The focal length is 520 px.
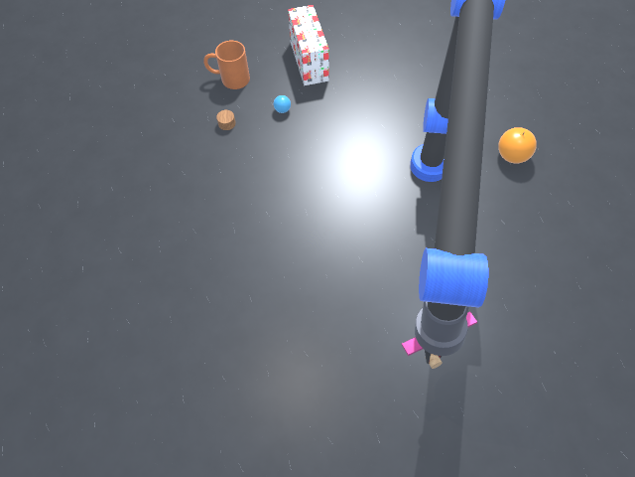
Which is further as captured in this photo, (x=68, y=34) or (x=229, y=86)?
(x=68, y=34)

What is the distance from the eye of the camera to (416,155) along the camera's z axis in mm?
1179

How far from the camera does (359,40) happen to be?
55.29 inches

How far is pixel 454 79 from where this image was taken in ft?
2.48

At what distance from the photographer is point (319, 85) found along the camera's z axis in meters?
1.33

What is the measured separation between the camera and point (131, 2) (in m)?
1.49

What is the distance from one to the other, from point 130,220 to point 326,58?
606mm

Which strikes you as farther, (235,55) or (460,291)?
(235,55)

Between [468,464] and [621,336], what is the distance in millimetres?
402

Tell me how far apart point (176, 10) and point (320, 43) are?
49.7 cm

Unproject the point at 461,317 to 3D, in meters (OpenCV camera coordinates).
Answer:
(0.197, 0.107, 0.704)

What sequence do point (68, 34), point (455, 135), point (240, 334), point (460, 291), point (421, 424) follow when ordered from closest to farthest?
1. point (460, 291)
2. point (455, 135)
3. point (421, 424)
4. point (240, 334)
5. point (68, 34)

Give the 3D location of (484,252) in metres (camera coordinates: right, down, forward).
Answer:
(0.356, 0.031, 1.101)

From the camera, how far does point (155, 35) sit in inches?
56.06

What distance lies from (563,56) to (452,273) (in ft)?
3.37

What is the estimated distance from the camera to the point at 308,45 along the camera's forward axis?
4.097ft

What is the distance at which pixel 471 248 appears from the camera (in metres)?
0.65
